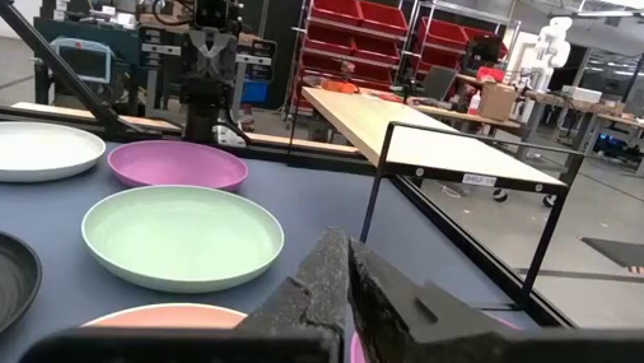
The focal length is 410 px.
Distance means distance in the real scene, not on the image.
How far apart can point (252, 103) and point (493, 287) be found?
11.931 feet

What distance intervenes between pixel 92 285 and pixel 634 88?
643.8 centimetres

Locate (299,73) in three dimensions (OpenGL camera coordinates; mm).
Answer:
(-231, 1094, -4138)

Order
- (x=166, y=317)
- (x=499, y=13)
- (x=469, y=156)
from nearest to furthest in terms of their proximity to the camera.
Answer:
(x=166, y=317)
(x=469, y=156)
(x=499, y=13)

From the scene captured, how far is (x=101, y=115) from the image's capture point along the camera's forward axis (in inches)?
25.64

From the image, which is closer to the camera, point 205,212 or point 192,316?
point 192,316

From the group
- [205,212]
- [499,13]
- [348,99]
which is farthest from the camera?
[499,13]

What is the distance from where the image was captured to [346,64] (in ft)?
11.038

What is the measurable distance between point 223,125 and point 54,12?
7.295 feet

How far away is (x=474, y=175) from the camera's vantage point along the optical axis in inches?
15.01

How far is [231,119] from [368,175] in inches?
11.01

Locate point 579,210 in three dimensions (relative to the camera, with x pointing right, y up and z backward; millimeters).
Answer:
(2334, -264, -3860)

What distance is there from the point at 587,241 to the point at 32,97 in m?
4.526

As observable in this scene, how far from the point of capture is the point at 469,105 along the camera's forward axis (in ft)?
11.603

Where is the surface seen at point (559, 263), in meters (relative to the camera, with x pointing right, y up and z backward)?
(1.505, -0.517, -2.705)

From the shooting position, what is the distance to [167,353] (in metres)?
0.036

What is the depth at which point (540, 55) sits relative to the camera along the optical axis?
3.395 metres

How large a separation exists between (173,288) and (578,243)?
11.170 feet

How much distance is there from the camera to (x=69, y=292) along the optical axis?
32.6 centimetres

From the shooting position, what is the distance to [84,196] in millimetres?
472

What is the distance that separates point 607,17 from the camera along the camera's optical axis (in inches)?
195.97

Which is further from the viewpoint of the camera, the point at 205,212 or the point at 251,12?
the point at 251,12

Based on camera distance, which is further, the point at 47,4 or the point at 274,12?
the point at 274,12
